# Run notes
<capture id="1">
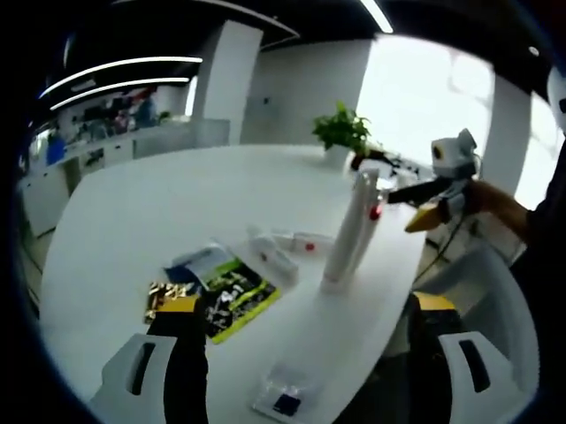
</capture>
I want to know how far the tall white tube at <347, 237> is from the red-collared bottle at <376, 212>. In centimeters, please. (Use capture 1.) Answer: 6.2 centimeters
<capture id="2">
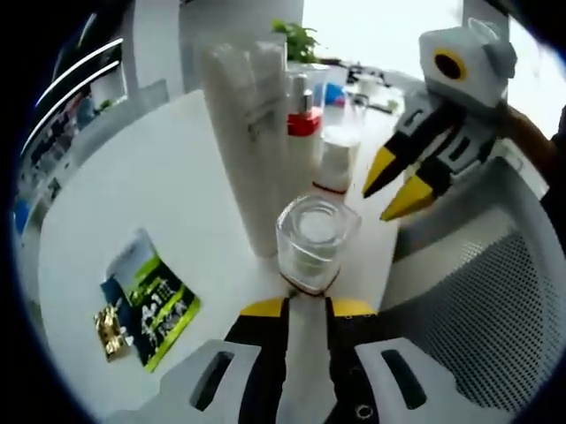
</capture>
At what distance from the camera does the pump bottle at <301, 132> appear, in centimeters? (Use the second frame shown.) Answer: 11.5 centimeters
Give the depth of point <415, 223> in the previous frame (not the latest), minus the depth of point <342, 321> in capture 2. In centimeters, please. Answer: 9.9 centimeters
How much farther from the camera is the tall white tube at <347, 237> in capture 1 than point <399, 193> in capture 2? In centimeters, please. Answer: 7.7 centimeters
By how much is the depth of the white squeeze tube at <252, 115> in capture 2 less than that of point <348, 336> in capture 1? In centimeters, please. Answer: 13.1 centimeters
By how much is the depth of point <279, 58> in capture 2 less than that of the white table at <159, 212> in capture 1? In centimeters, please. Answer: 27.5 centimeters
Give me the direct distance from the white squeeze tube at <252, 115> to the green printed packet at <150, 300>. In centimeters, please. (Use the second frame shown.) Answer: 20.8 centimeters
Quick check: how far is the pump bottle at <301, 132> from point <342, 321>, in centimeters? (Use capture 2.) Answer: 11.3 centimeters
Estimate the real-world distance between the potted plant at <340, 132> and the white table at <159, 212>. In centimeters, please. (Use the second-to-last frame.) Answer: 90.9 centimeters
